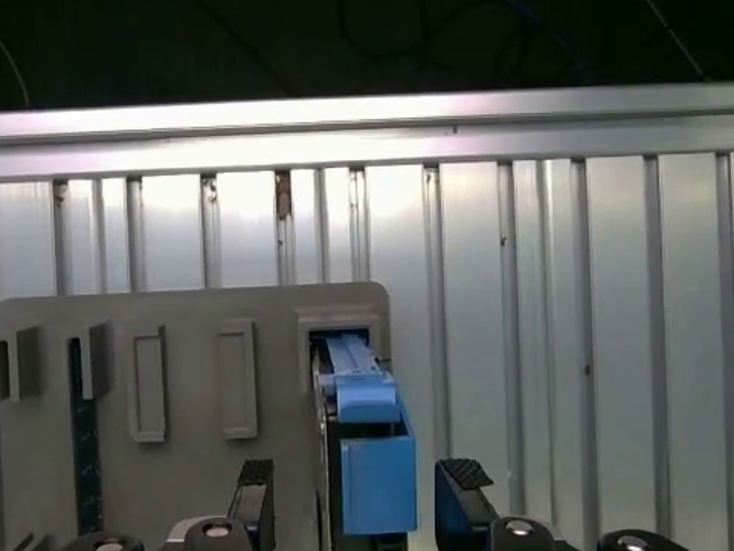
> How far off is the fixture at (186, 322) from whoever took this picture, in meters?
0.310 meters.
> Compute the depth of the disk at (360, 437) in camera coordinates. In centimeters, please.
17.0 centimeters.
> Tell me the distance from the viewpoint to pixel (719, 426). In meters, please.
0.347 meters.
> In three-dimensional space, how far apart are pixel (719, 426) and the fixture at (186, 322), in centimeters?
29.3 centimeters.
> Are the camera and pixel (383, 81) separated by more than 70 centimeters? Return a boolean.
True
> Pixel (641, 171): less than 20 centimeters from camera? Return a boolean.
False
